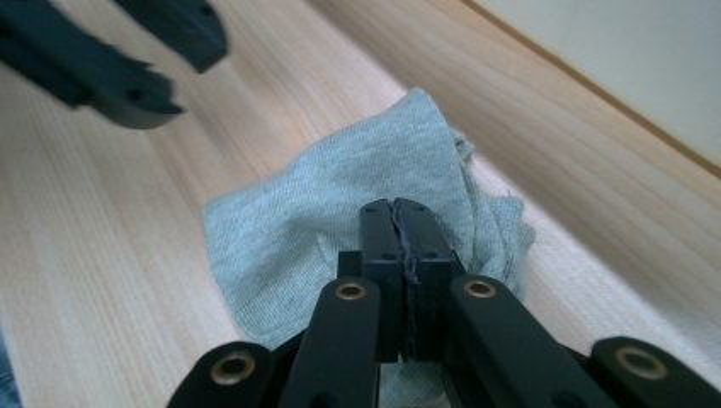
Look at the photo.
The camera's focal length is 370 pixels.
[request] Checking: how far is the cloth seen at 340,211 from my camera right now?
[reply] 9.4 cm.
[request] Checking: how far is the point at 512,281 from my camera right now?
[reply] 9.7 cm.
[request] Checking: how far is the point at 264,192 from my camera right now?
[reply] 9.7 cm.
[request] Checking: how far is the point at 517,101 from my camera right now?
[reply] 12.9 cm.
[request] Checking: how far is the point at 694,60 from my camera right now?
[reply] 8.9 cm.
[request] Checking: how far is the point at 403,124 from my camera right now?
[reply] 9.4 cm.
